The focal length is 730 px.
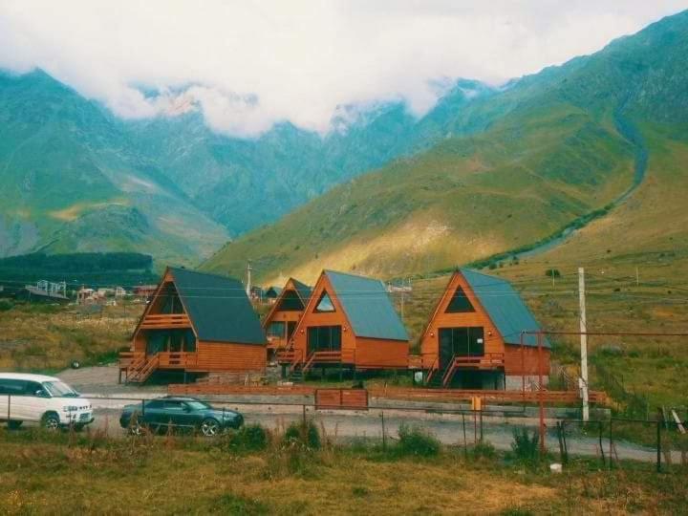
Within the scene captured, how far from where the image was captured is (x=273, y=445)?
76.2 ft

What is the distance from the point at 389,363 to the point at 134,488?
34178 mm

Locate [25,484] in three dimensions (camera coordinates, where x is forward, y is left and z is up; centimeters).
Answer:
(1923, 835, -595)

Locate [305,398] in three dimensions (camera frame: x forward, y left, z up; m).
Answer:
(37.09, 1.96, -7.12)

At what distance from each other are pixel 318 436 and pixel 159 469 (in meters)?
5.36

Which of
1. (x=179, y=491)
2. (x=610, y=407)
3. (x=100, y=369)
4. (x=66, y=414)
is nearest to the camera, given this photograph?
(x=179, y=491)

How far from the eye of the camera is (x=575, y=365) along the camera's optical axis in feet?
173

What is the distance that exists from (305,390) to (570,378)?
16.2m

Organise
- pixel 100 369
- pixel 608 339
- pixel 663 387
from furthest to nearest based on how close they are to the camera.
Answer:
pixel 608 339 > pixel 100 369 > pixel 663 387

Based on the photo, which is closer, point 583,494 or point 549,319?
point 583,494

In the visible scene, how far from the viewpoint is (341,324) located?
50.3 metres

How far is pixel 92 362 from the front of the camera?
5806 cm

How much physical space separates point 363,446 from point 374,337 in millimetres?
26676

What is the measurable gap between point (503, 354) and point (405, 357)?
10682 millimetres

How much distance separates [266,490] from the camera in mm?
19359

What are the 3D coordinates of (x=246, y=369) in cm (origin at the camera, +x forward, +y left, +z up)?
(5238, 699, -795)

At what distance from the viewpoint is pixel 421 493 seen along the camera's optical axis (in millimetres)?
19203

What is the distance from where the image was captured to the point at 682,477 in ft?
68.3

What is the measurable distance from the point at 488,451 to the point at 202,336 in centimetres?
2882

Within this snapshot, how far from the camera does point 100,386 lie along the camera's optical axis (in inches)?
1822

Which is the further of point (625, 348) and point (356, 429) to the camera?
point (625, 348)

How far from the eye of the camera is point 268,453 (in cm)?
2280

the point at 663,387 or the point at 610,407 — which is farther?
the point at 663,387
